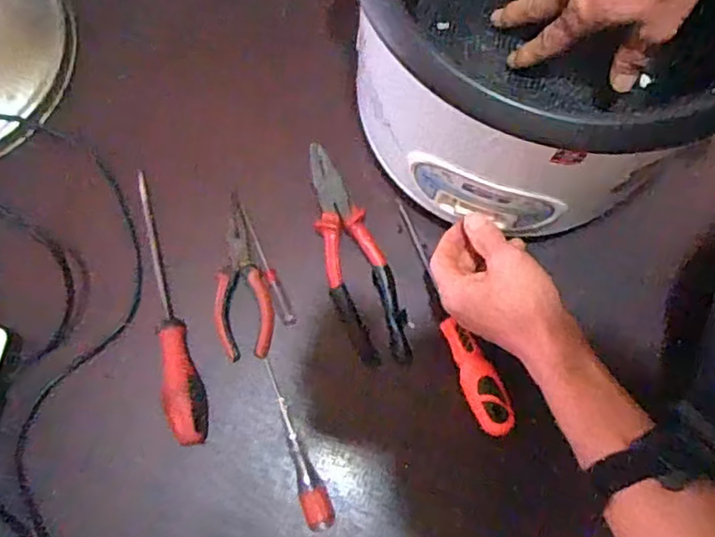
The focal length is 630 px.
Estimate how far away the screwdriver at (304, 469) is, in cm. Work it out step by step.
Opposite edges: (266, 357), (325, 530)
Actual span across the view ~ 15.6 cm
Span in pixels = sqrt((325 - 266)**2 + (530 - 357)**2) = 183 px
Distance from the camera = focal length * actual span / span in pixels = 630 * 15.6 / 183 = 53.7 cm
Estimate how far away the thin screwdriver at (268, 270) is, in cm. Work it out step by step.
Opposite edges: (243, 205), (288, 325)
Actual span across the view ~ 11.8 cm
Span in pixels = sqrt((288 - 243)**2 + (325 - 205)**2) = 128 px
Distance from the camera = focal length * actual span / span in pixels = 630 * 11.8 / 128 = 58.1 cm
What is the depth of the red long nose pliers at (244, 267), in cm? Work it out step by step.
Opposite edges: (234, 194), (233, 362)
Actual span across the view ~ 15.5 cm
Span in pixels = sqrt((234 - 233)**2 + (362 - 194)**2) = 168 px
Distance from the camera = focal length * actual span / span in pixels = 630 * 15.5 / 168 = 58.1 cm
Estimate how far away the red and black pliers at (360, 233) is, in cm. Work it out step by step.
Opposite edges: (323, 147), (394, 358)
Actual span across the view ~ 20.4 cm
Span in pixels = sqrt((394 - 323)**2 + (358 - 147)**2) = 223 px
Distance from the camera = focal length * actual span / span in pixels = 630 * 20.4 / 223 = 57.6 cm
